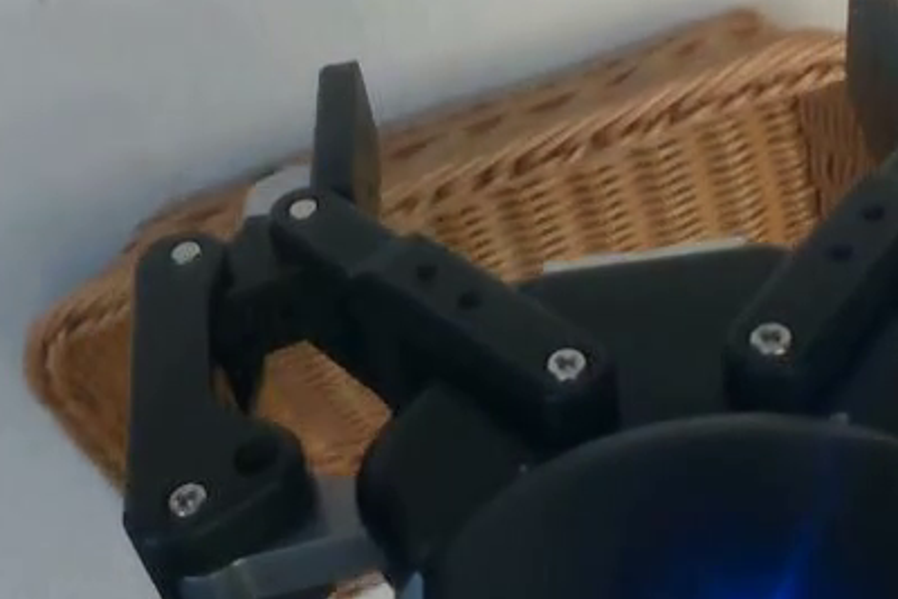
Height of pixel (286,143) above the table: 0.0 cm.
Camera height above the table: 39.3 cm.
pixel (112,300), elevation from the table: 6.7 cm.
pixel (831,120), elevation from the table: 2.6 cm.
